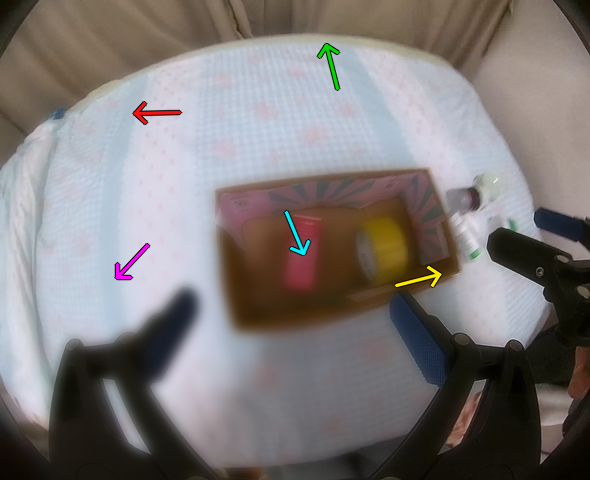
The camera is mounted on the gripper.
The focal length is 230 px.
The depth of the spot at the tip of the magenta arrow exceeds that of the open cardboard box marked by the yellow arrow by 4.5 cm.
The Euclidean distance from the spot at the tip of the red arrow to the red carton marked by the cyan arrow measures 57.9 cm.
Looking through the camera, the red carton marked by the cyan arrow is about 33.5 cm away.
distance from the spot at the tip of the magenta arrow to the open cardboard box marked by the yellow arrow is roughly 56.2 cm
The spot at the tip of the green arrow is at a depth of 53.9 cm.
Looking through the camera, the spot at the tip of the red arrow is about 44.5 cm away.
